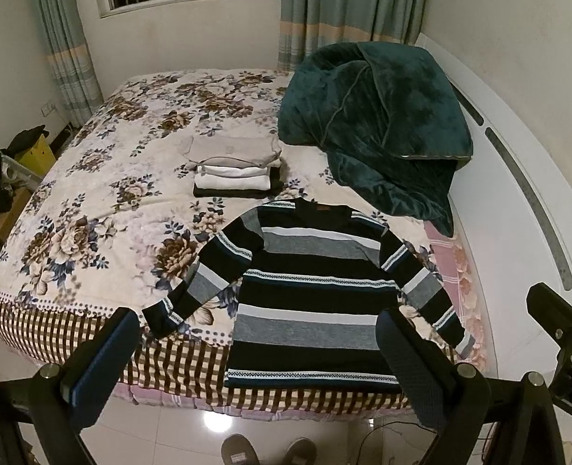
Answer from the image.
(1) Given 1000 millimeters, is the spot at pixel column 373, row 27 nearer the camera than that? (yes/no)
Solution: No.
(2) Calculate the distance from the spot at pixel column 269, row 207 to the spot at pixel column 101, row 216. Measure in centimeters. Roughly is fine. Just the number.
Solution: 62
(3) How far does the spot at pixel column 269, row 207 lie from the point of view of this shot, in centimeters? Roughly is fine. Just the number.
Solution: 97
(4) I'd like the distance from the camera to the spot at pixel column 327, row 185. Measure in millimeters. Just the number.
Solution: 1085
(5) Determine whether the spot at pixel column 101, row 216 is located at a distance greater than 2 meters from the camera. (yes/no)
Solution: No.
